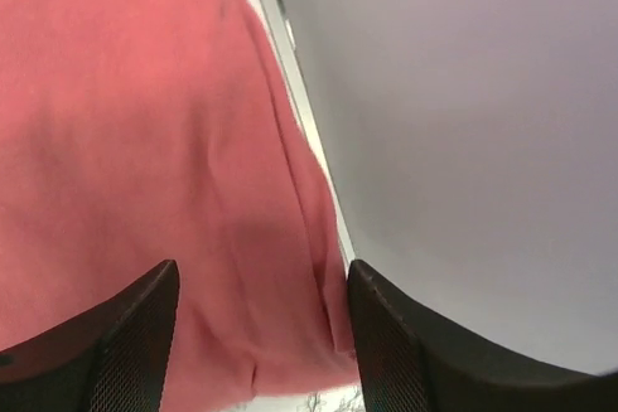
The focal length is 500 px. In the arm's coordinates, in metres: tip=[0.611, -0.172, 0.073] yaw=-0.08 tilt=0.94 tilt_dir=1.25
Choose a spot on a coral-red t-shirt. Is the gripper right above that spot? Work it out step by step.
Coral-red t-shirt: at (52, 88)
Where the gripper would land: (241, 263)
Gap right in the image ≈ -0.063 m
Gap up in the image ≈ 0.059 m
Image right, in the arm's axes = (cos(yaw), sin(yaw)) = (cos(-0.08), sin(-0.08)) = (0.997, -0.080)
Image up, in the arm's axes = (-sin(yaw), cos(yaw)) = (0.080, 0.997)
Move = gap right * image right + gap up * image up = -0.063 * (0.997, -0.080) + 0.059 * (0.080, 0.997) = (-0.058, 0.064) m
Goal = tip + move = (0.611, -0.172) + (-0.058, 0.064) = (0.553, -0.108) m
Distance to move = sqrt((-0.058)^2 + 0.064^2) = 0.086 m
Lined up (within 0.02 m)? 0.086 >= 0.02, so no
